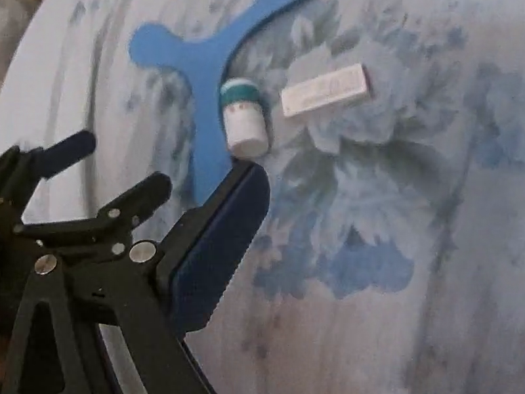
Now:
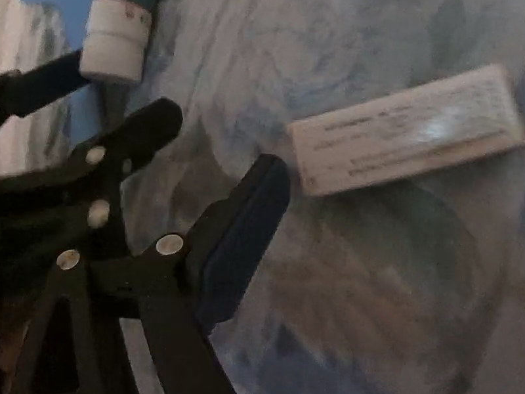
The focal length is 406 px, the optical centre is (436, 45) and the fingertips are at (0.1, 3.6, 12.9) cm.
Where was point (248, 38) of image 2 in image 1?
[333, 87]
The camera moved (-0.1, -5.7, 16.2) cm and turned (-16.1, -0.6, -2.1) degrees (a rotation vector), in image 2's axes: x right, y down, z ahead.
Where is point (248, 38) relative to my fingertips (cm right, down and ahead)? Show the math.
In image 1: (333, 87)
Lens distortion: too large to triangulate
Depth by eye ~ 15.5 cm
Right of the camera ~ -7.7 cm
Down from the camera ~ -0.3 cm
Offset = (right, down, depth) - fingertips = (-7.7, -0.3, 15.5) - (0.1, 3.6, 12.9) = (-7.8, -3.9, 2.6) cm
Is that point where the fingertips would close? no
